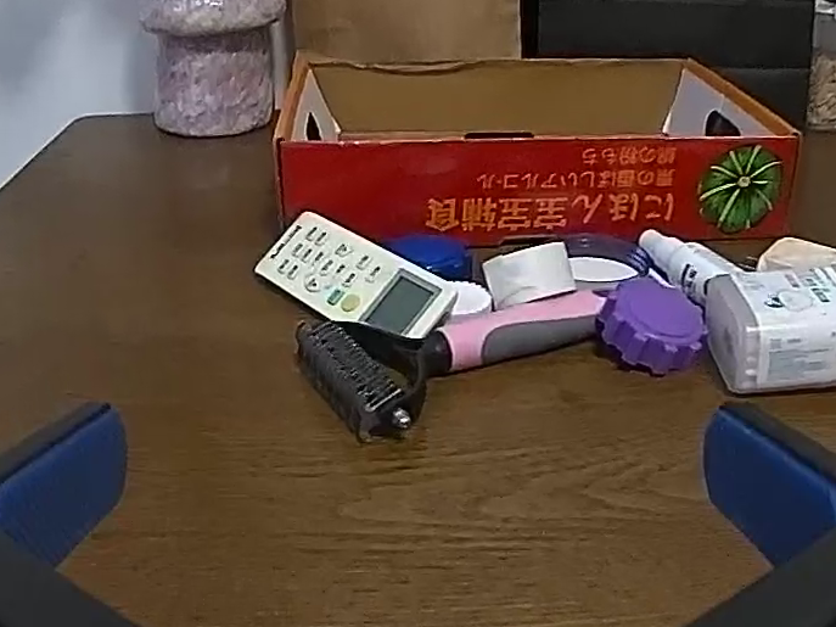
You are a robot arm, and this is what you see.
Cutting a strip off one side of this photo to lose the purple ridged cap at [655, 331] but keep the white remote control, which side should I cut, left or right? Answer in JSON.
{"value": "right"}
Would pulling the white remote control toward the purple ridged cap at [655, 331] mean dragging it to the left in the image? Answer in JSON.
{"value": "no"}
